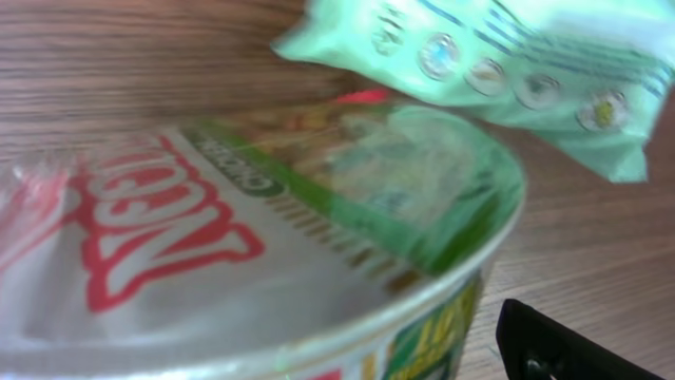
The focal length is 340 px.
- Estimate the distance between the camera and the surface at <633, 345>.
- 21.5 centimetres
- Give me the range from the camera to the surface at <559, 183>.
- 16.2 centimetres
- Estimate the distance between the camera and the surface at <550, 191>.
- 16.1 centimetres
